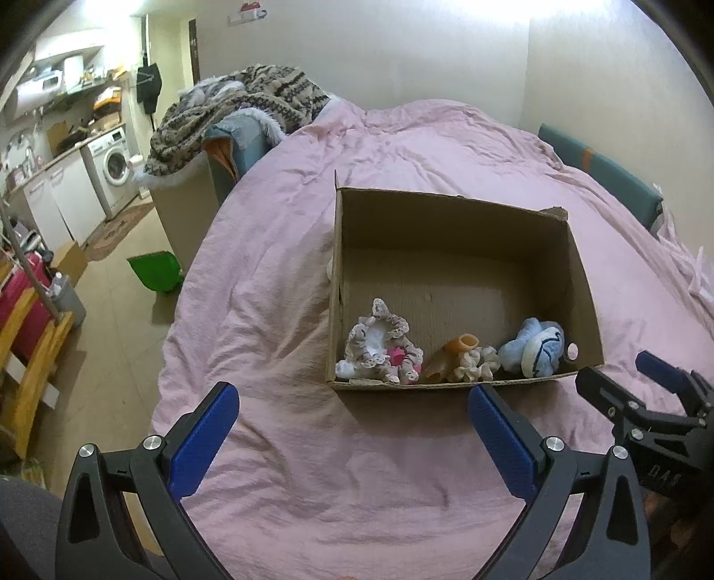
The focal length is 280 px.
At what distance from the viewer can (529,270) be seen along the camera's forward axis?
34.1 centimetres

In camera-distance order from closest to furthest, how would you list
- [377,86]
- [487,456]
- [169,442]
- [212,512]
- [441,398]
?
[169,442] < [212,512] < [487,456] < [441,398] < [377,86]

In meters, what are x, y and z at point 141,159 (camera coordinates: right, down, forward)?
(-2.222, -1.505, 1.942)

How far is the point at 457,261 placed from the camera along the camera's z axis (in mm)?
342

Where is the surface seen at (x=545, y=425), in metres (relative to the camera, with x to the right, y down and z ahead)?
(0.208, 0.133, 0.223)

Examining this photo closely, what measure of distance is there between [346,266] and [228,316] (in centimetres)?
16.6

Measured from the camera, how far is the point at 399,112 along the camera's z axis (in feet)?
3.966

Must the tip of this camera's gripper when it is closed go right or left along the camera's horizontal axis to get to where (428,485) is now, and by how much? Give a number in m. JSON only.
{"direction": "right", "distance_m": 0.067}

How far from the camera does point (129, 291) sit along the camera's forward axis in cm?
107.5

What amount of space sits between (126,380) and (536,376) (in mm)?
1203

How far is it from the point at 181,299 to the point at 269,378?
18.8 centimetres

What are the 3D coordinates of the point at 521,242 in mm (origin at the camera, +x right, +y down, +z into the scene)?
(218, -80, 304)

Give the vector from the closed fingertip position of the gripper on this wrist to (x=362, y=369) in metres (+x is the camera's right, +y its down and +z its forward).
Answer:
(0.008, 0.020, 0.096)

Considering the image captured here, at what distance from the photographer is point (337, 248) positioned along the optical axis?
23.0 centimetres

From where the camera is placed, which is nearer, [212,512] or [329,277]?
[212,512]

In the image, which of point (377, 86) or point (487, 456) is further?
point (377, 86)

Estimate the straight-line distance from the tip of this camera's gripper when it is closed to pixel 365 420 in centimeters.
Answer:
13.6

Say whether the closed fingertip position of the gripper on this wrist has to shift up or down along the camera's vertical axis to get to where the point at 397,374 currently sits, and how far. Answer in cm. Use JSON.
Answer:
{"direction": "down", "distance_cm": 2.5}

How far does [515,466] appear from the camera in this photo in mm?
63

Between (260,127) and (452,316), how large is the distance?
0.614 metres

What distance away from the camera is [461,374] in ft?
0.827

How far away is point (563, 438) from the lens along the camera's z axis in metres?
0.205

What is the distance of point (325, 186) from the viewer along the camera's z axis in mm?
563

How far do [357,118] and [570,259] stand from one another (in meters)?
1.334

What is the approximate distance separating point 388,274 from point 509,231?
0.162m

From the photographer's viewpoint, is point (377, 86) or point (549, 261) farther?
point (377, 86)

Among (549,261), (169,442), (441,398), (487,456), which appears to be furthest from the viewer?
(549,261)
